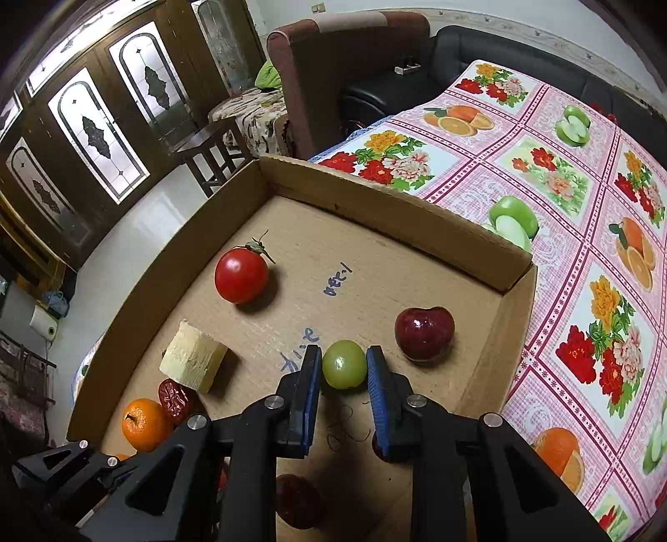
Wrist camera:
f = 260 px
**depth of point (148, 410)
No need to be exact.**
About 104mm from the camera.

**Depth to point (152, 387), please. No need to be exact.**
Point (152, 387) sits about 136mm away.

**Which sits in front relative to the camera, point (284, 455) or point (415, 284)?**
The closer one is point (284, 455).

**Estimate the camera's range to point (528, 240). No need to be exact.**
148mm from the camera.

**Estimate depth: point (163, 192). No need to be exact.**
Its depth is about 1991mm.

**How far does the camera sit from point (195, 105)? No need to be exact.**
1897mm or so.

